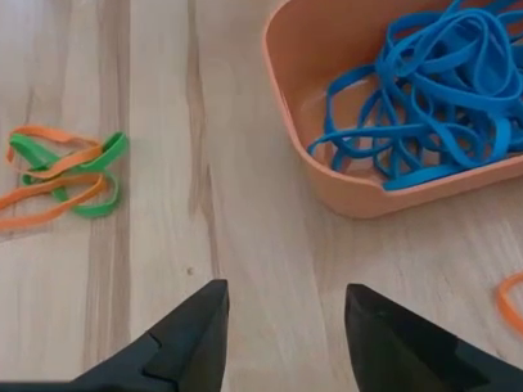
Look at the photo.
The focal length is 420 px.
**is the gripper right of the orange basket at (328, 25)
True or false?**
False

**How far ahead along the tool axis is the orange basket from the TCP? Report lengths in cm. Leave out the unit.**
13.1

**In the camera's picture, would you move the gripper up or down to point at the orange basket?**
up

